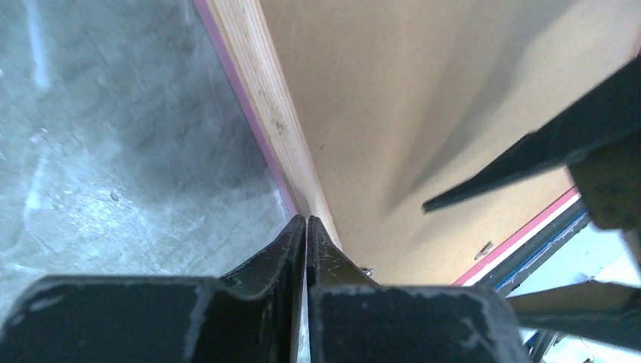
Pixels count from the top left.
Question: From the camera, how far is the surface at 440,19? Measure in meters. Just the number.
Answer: 0.148

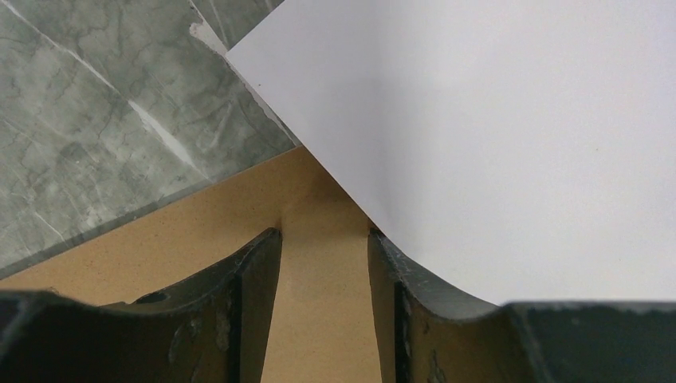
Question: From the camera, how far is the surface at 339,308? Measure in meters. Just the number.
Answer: 0.174

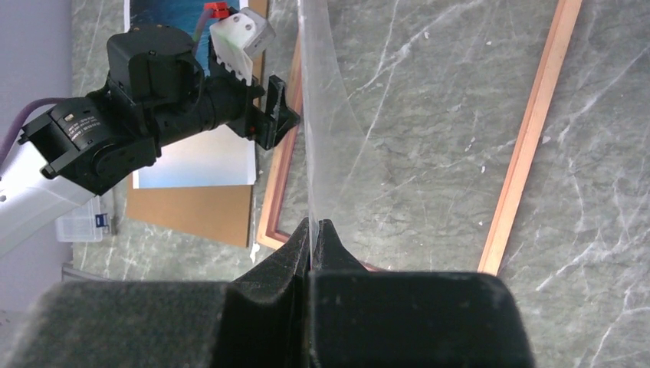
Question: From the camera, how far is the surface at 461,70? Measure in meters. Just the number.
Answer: 0.416

